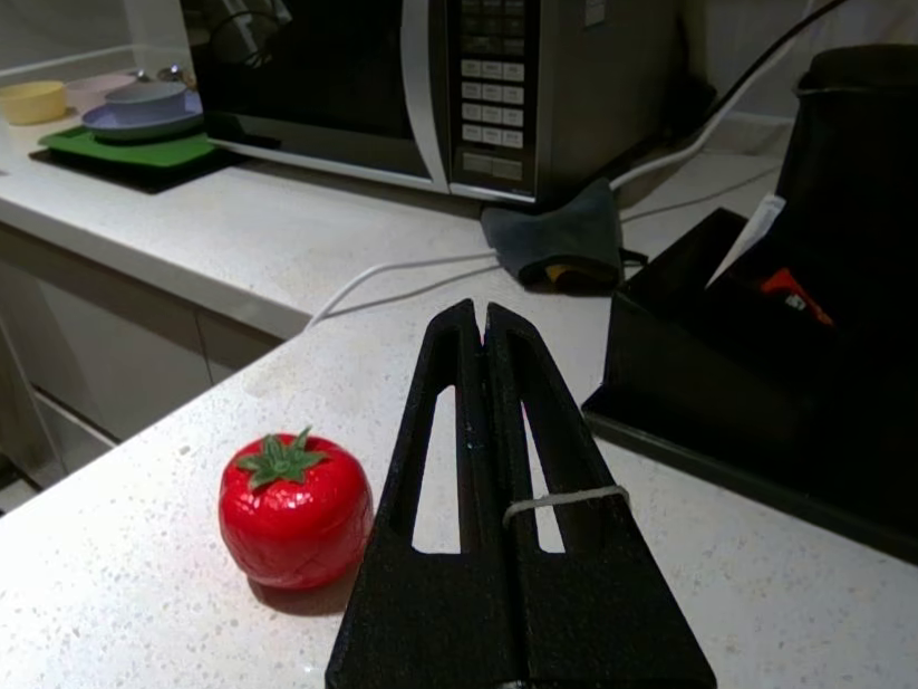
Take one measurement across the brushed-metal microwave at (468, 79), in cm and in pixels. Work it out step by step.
True size: about 55.2 cm
Opposite edges: (197, 79), (668, 79)
Size in the image = 668 - 197 = 471 px
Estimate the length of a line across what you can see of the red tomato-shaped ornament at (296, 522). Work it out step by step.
True size: about 7.8 cm
Opposite edges: (283, 434), (307, 588)
Size in the image = sqrt((307 - 283)^2 + (588 - 434)^2) = 156 px
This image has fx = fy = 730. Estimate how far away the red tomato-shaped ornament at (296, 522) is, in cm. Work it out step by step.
Depth = focal length * true size / size in the image = 730 * 7.8 / 156 = 36.5 cm
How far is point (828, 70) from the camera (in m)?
0.46
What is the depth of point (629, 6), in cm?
71.5
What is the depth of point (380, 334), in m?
0.57
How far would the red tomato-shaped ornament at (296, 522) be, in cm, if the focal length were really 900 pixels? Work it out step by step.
Depth = focal length * true size / size in the image = 900 * 7.8 / 156 = 45.0 cm
